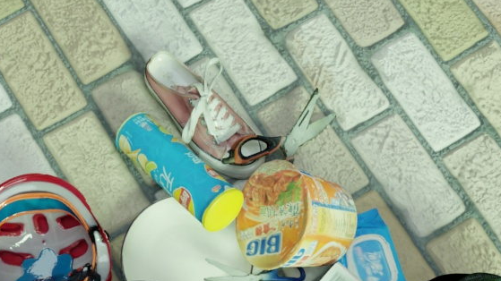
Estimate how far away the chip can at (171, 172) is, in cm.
117.7
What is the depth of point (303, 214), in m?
1.09
